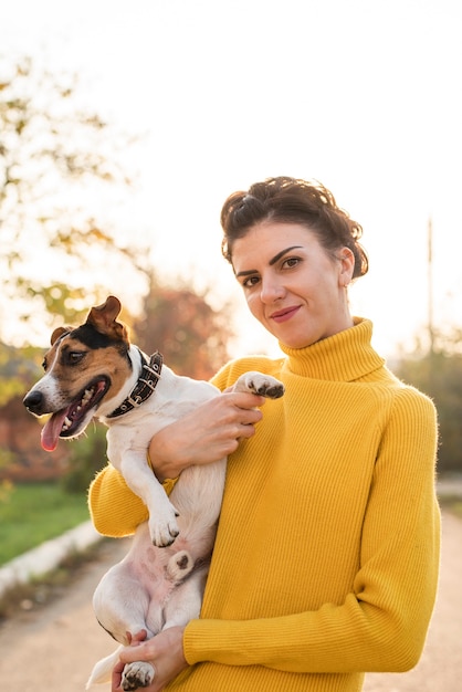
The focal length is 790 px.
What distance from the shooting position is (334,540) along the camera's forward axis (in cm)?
219

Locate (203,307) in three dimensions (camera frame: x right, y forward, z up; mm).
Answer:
(-862, 25188, 1213)

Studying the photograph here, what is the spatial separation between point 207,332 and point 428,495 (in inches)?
890

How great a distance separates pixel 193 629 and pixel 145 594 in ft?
1.96

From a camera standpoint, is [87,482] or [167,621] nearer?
[167,621]

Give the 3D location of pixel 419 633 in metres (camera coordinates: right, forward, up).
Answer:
(0.49, 2.06, -0.75)

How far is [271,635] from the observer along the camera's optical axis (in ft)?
6.88

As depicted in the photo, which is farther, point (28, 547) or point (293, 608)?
point (28, 547)

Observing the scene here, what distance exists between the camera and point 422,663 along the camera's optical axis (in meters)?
6.23

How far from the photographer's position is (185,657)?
87.2 inches

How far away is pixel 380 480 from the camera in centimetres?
215

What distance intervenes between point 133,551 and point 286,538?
820 mm

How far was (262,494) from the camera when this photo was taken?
2408mm

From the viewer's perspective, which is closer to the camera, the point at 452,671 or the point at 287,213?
the point at 287,213

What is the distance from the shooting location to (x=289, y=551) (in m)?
2.24

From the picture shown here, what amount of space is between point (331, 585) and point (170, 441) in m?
0.75

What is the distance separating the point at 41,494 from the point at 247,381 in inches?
718

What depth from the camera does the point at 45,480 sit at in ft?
80.4

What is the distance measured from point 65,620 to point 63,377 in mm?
5036

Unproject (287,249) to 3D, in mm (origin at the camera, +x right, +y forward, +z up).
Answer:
(171, 2377, 290)

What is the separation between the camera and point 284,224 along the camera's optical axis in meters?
2.42

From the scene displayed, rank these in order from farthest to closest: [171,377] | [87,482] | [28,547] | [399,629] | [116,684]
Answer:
[87,482]
[28,547]
[171,377]
[116,684]
[399,629]

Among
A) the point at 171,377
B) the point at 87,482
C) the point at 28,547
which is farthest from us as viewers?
the point at 87,482
